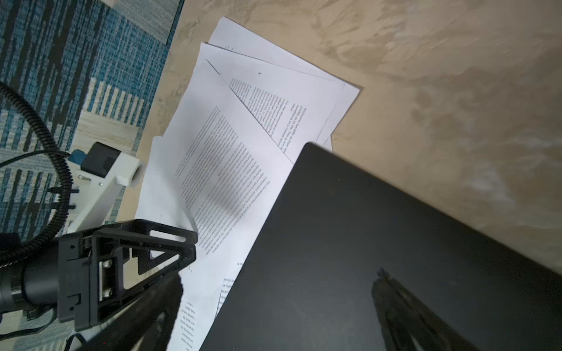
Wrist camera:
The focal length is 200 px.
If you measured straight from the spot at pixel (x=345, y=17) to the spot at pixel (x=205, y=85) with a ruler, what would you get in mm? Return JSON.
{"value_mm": 236}
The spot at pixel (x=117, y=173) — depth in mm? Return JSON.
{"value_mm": 210}
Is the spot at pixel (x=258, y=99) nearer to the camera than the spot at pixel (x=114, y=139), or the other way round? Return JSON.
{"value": "spot at pixel (x=258, y=99)"}
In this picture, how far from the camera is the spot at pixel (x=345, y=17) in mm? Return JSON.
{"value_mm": 203}
